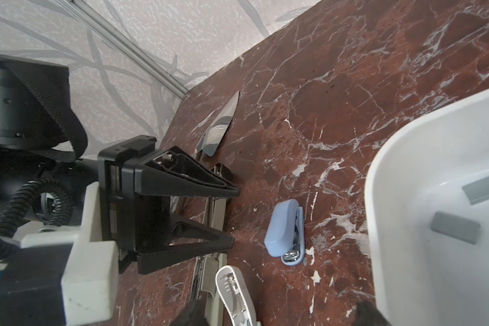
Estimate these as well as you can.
With respect to the fingertips, the white tub seen at <402, 183> shows up on the right side of the frame.
Sideways direction for the staples to reach alignment with the gripper, in image terms: left.
